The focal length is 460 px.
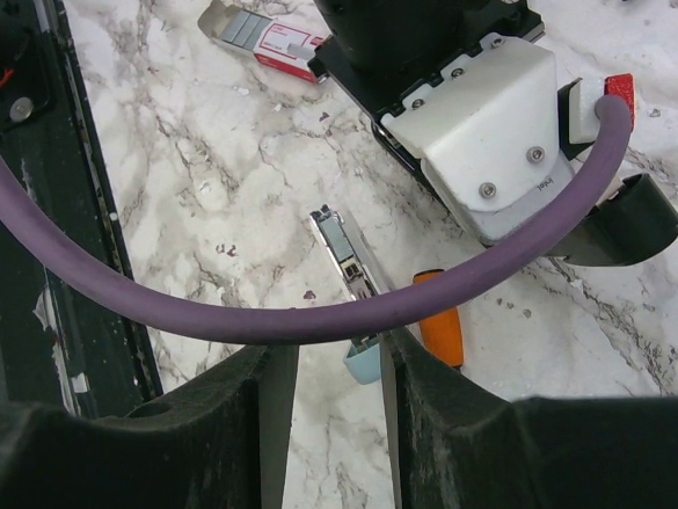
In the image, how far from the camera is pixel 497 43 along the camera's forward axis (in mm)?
182

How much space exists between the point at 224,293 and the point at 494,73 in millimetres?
271

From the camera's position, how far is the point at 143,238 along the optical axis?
40.7 cm

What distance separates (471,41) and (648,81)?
20.9 centimetres

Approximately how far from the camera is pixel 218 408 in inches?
2.92

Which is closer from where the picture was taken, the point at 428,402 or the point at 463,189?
the point at 428,402

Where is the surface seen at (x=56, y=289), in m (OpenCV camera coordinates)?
(-0.257, 0.032, 0.417)

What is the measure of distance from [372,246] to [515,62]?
0.20m

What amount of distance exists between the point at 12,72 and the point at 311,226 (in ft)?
1.32

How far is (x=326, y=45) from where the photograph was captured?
0.24 m

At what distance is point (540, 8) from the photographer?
0.35 meters

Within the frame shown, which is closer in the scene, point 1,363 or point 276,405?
point 276,405

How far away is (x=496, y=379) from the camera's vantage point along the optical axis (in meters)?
0.29

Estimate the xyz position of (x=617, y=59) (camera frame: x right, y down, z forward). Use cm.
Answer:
(20.4, -14.3, 32.6)

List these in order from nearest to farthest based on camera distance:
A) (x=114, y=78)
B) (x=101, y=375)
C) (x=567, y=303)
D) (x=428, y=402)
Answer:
1. (x=428, y=402)
2. (x=567, y=303)
3. (x=101, y=375)
4. (x=114, y=78)

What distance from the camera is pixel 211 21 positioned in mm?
438

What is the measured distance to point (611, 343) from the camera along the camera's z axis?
0.912 feet

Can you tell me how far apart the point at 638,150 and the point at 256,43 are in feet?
1.04

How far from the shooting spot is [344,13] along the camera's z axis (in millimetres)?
183

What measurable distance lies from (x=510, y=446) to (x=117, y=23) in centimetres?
58.5

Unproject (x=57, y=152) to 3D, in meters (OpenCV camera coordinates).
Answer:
(-0.284, -0.103, 0.466)

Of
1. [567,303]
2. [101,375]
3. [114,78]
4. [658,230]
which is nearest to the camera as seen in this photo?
[658,230]

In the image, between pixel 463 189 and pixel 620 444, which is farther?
pixel 463 189
